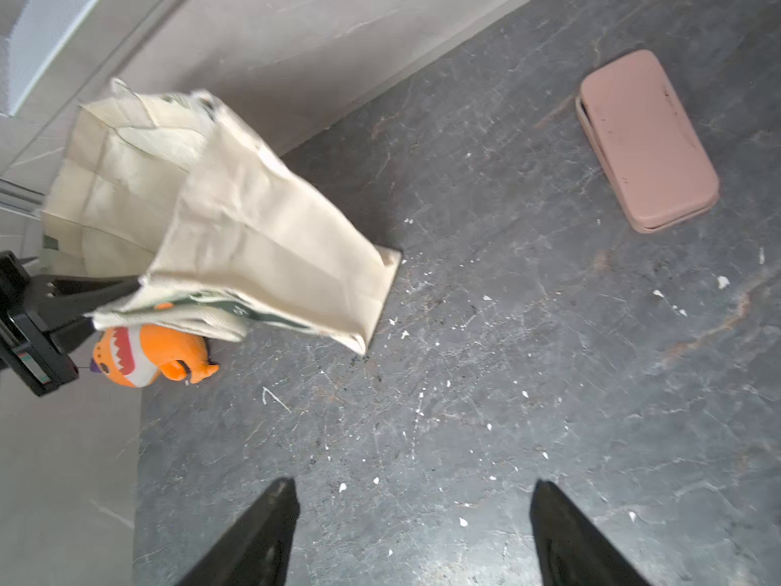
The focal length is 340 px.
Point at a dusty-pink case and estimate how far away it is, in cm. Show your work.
Pixel: (641, 135)
Edges: (606, 65), (684, 219)
Apparent size = sqrt((684 - 606)^2 + (219 - 65)^2) = 173 px
True size ≈ 17.1 cm
Depth = focal length * true size / apparent size = 340 * 17.1 / 173 = 33.6 cm
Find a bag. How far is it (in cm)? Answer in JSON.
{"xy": [198, 191], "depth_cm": 24.3}
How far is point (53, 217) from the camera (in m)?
0.339
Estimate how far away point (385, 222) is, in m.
0.471
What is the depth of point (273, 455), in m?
0.486
